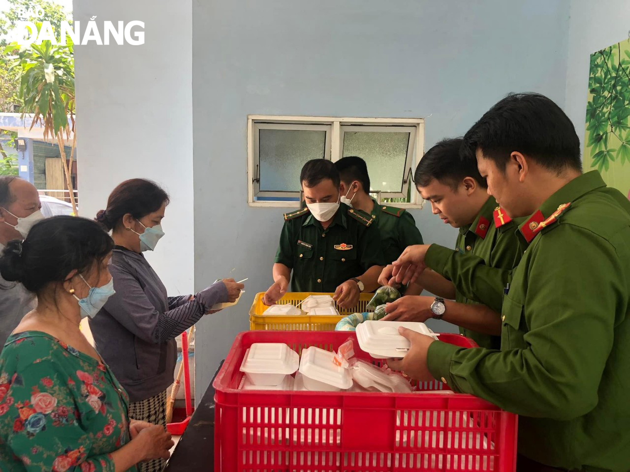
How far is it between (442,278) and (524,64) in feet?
6.66

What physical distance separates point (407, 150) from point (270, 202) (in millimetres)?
1072

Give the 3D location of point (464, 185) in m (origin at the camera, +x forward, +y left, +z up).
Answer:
(1.46, -0.54, 0.18)

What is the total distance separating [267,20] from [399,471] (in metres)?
2.71

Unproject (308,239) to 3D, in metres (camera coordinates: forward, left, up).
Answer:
(2.42, 0.04, -0.02)

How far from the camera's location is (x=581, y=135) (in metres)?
2.52

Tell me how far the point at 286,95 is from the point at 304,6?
1.92 ft

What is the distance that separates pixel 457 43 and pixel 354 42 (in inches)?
28.0

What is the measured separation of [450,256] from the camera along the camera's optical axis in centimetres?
129

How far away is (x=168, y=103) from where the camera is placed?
11.9 feet

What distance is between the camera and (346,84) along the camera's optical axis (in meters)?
2.76

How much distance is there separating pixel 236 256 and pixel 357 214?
98 centimetres

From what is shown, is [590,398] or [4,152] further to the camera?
[4,152]

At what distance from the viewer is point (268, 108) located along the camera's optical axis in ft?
9.03

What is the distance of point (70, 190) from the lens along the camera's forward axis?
443 centimetres

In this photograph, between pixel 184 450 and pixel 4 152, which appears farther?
pixel 4 152

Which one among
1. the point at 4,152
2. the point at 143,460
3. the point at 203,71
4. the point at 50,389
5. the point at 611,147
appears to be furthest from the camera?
the point at 4,152

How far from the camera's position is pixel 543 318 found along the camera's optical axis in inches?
29.0

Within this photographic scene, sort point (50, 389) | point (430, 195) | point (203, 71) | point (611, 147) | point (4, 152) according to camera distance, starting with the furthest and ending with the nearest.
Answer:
point (4, 152)
point (203, 71)
point (611, 147)
point (430, 195)
point (50, 389)

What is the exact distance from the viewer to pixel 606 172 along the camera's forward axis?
225 cm

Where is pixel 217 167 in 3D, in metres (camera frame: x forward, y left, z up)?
(2.78, 0.67, 0.47)

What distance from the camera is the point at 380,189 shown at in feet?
10.1
